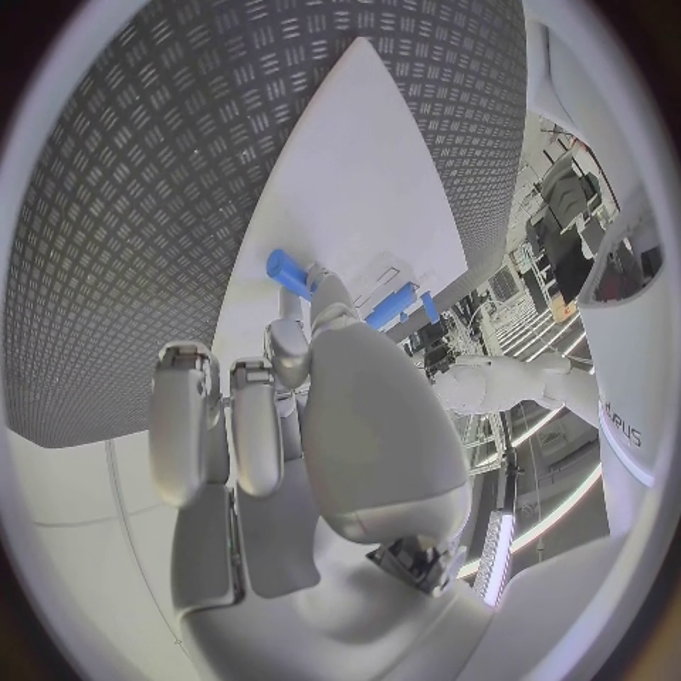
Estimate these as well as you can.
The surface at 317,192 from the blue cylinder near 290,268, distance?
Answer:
3.9 cm.
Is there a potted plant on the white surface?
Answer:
No, there is no potted plant on the white surface.
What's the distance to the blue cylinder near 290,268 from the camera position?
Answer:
10.7 cm.
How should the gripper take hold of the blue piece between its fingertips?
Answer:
Pinch it gently but firmly around its sides so that it doesn't slip or roll away.
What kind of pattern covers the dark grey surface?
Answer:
It has a repeating pattern of small groups of short light lines set in alternating directions.
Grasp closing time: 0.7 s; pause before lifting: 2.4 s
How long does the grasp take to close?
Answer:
The grasp takes 0.7 s to close.
